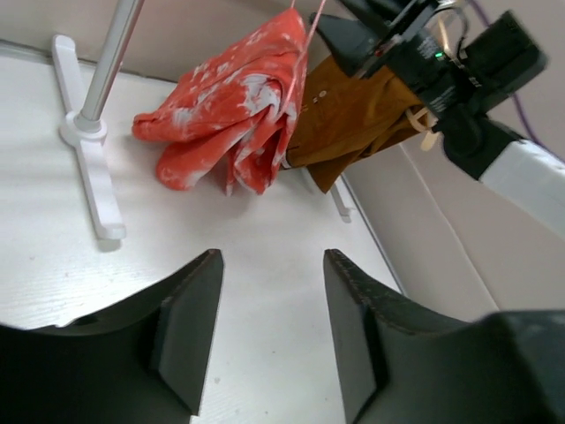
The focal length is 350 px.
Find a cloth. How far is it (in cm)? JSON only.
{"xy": [221, 110], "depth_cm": 47.1}
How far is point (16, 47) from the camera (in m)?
0.527
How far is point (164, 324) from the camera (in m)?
0.081
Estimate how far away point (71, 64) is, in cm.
54.1
